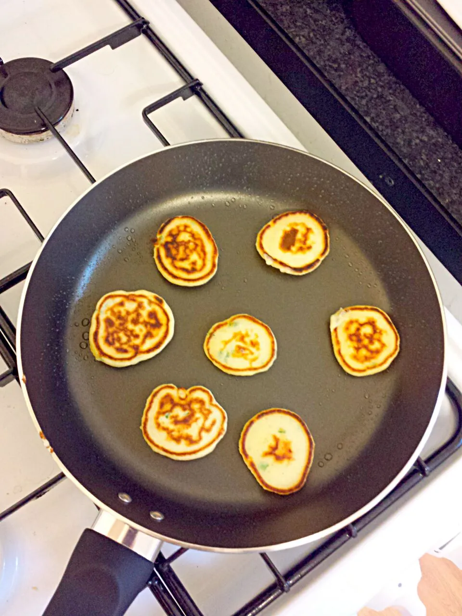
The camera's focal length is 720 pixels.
teleop here, will the pan rim fit between the pads at 60 cm open?
Yes
Edge to edge, how wide is the pancake at column 183, row 422?
~6.0 cm
If I drew a straight line from the pan rim at column 260, row 547 to the pancake at column 183, row 422, how long would it be?
~10.4 cm
